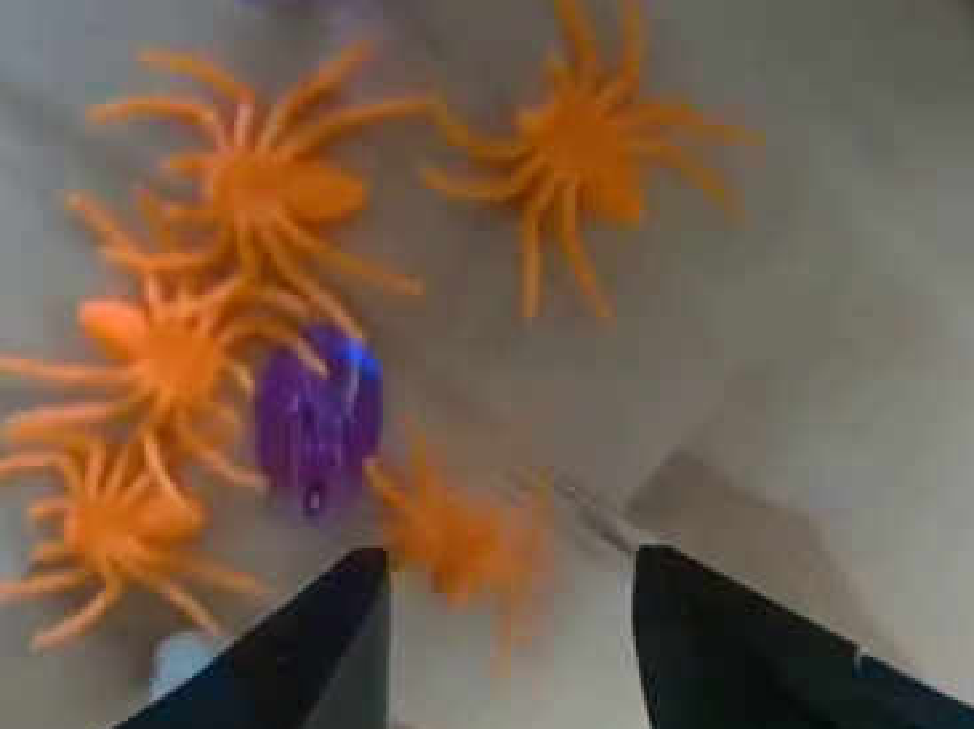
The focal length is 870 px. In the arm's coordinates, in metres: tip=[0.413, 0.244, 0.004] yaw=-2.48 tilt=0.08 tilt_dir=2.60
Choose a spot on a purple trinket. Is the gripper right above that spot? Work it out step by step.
Purple trinket: at (312, 421)
Where the gripper would land: (518, 556)
Offset right in the picture ~ -0.026 m
Offset up in the picture ~ 0.020 m
Picture right, in the arm's axes = (cos(yaw), sin(yaw)) = (cos(-2.48), sin(-2.48)) = (-0.789, -0.614)
Picture up, in the arm's axes = (-sin(yaw), cos(yaw)) = (0.614, -0.789)
Move = offset right * picture right + offset up * picture up = -0.026 * (-0.789, -0.614) + 0.020 * (0.614, -0.789) = (0.033, 0.000) m
New position = tip + move = (0.413, 0.244) + (0.033, 0.000) = (0.446, 0.244) m
Distance to move = sqrt(0.033**2 + 0.000**2) = 0.033 m
Lined up (within 0.02 m)? 0.033 >= 0.02, so no
